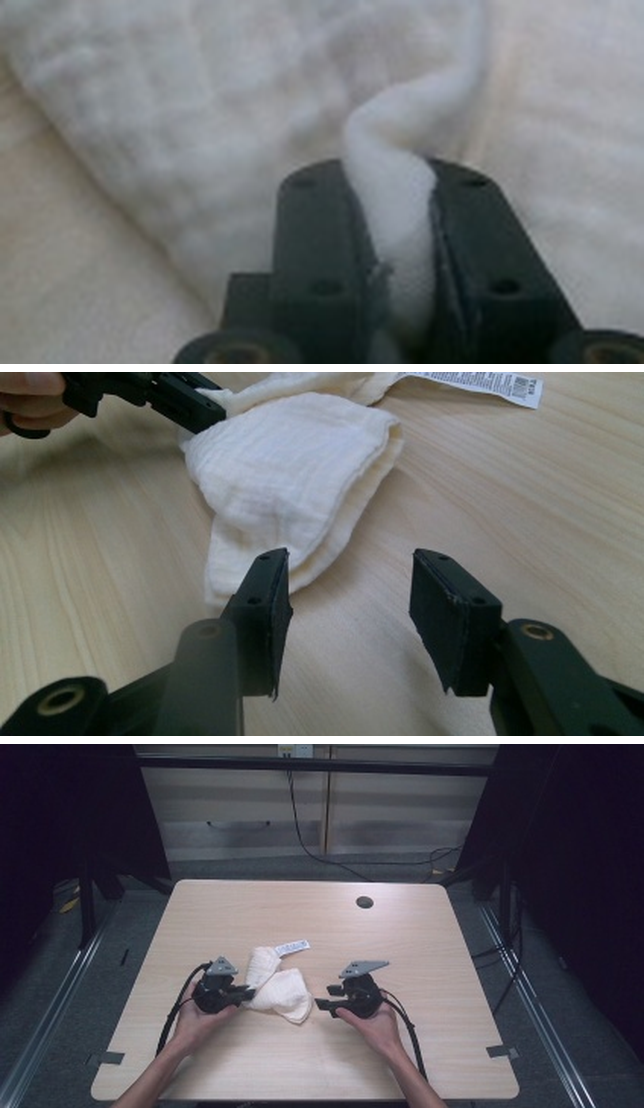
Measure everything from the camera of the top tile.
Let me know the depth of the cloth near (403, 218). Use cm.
8.6 cm
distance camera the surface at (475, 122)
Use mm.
96 mm
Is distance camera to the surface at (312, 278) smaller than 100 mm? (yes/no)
Yes
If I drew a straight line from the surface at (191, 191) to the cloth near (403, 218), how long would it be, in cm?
2.6 cm
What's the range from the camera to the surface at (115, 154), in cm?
9.8 cm
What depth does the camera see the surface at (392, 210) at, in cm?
8.6 cm
